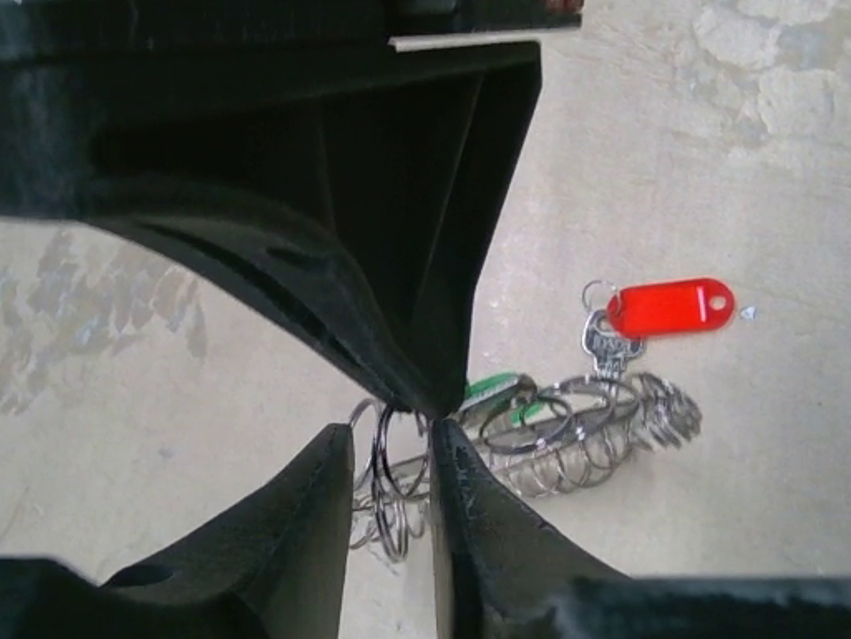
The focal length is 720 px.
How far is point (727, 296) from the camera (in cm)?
28.0
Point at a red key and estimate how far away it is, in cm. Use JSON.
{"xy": [675, 307], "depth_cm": 28.5}
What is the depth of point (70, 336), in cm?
43.3
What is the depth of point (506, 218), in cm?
33.5
